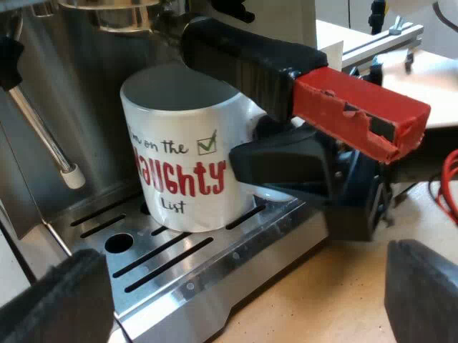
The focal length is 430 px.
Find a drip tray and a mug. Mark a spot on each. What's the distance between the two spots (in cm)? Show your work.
Drip tray: at (179, 282), depth ≈ 27.2 cm
Mug: at (187, 118), depth ≈ 25.2 cm
Offset across the image ≈ 10.0 cm
Depth offset = 27.2 - 25.2 = 2.0 cm
Distance = √(offset across the image² + depth offset²) = √(10.0² + 2.0²) = 10.2 cm
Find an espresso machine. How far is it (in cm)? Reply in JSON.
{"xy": [72, 196], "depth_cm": 32.8}
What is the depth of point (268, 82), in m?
0.172
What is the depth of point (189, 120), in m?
0.253
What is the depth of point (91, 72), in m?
0.293
